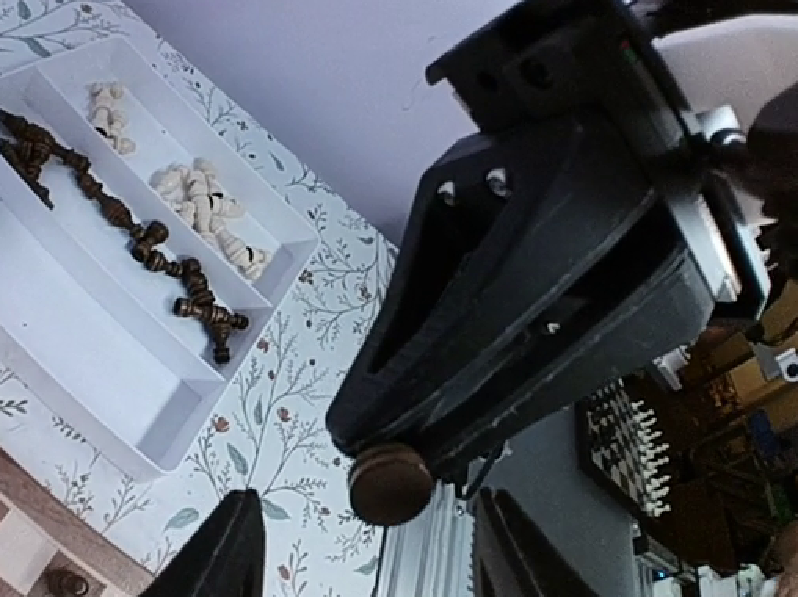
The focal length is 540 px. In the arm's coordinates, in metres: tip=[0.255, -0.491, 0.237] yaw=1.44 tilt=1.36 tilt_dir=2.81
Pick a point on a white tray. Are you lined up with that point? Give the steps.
White tray: pixel (49, 285)
Where the gripper would land, going straight down: (368, 513)
Gap right in the picture ≈ -0.067 m
Gap up in the picture ≈ 0.166 m
Picture right, in the arm's axes = (cos(yaw), sin(yaw)) = (cos(1.44), sin(1.44)) = (0.130, 0.991)
Picture up, in the arm's axes = (-sin(yaw), cos(yaw)) = (-0.991, 0.130)
Move = gap right · picture right + gap up · picture up = -0.067 · (0.130, 0.991) + 0.166 · (-0.991, 0.130) = (-0.173, -0.045) m
Target = tip + move = (0.255, -0.491) + (-0.173, -0.045) = (0.082, -0.536) m
Distance to move = √((-0.173)² + (-0.045)²) = 0.179 m
Lined up (within 0.02 m)? 0.179 ≥ 0.02, so no
